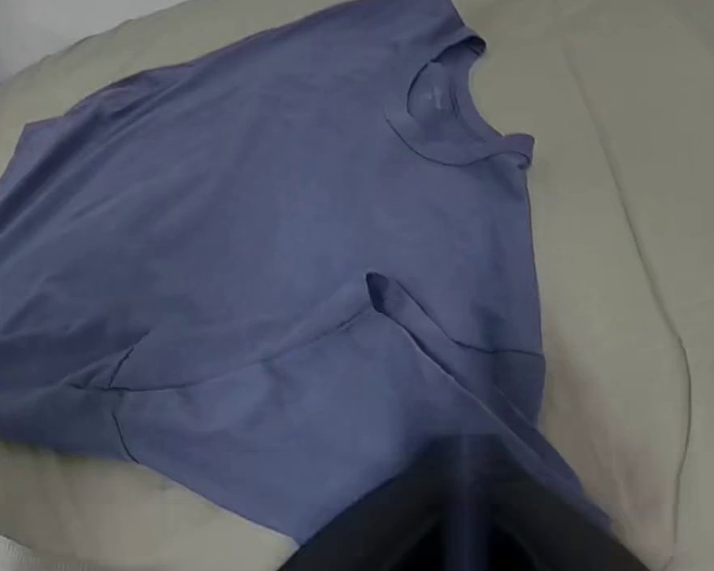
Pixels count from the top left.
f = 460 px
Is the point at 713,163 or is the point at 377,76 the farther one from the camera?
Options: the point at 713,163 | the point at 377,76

the point at 377,76

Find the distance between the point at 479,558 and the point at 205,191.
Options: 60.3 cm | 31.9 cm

31.9 cm

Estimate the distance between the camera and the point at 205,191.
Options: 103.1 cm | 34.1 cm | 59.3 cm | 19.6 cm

34.1 cm

